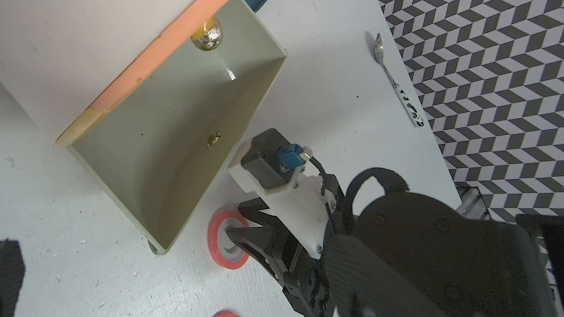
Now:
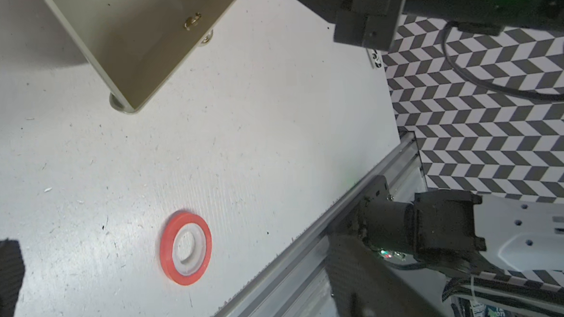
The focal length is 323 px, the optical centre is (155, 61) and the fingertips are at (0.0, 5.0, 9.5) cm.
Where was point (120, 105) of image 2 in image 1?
[154, 248]
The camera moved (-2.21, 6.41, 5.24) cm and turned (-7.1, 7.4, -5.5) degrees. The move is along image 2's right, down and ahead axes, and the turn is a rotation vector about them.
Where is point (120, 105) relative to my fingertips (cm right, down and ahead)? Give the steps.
In image 1: (154, 248)
Lens distortion: small, but non-square pixels can throw off triangulation
Depth by eye ≈ 17.6 cm
Right of the camera ≈ -1.9 cm
Down from the camera ≈ 2.2 cm
From the fingertips = (right, down, depth) - fingertips = (-1.9, 2.2, 17.6) - (0.0, 5.0, 9.5) = (-1.9, -2.8, 8.1) cm
If I closed now, would that point be between the fingertips? no
